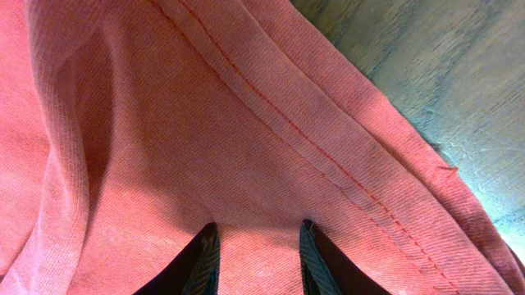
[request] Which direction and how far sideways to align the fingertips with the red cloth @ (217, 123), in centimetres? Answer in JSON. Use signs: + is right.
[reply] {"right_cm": -1.3}
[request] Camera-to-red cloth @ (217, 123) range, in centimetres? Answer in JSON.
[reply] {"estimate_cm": 8.4}
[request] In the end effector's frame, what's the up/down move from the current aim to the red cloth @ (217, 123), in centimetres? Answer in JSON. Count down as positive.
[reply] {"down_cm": -4.3}
